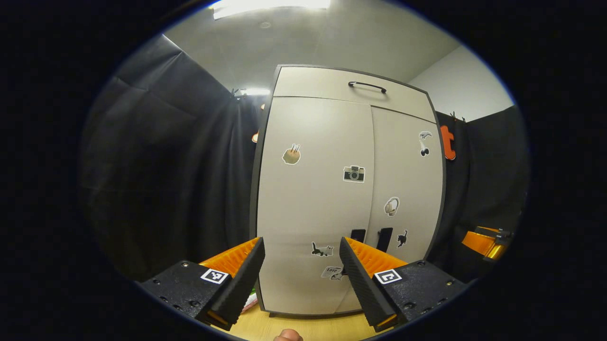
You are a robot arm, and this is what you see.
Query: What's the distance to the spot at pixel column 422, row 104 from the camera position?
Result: Approximately 285 mm
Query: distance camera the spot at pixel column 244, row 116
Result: Approximately 659 mm
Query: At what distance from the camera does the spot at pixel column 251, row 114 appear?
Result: Approximately 660 mm
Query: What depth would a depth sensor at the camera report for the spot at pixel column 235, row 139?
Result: Approximately 652 mm
